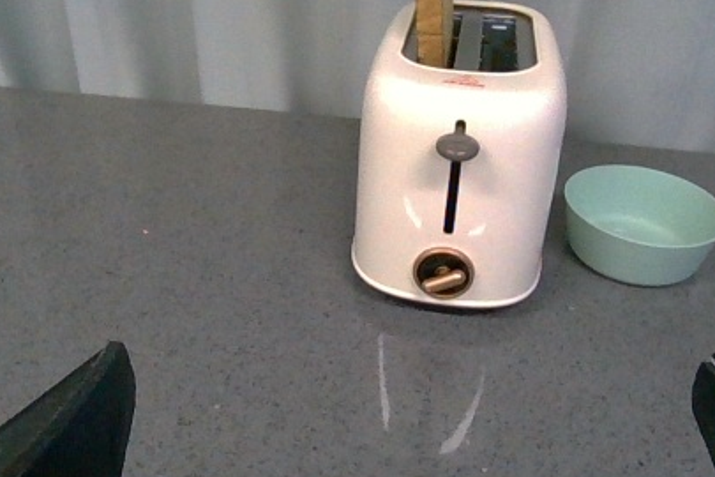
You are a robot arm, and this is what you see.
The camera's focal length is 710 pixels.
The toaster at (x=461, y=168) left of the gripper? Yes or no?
No.

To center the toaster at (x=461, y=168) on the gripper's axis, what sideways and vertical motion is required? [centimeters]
Right by 6.0 centimeters and down by 10.9 centimeters.

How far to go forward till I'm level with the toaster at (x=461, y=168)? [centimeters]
29.6 centimeters.

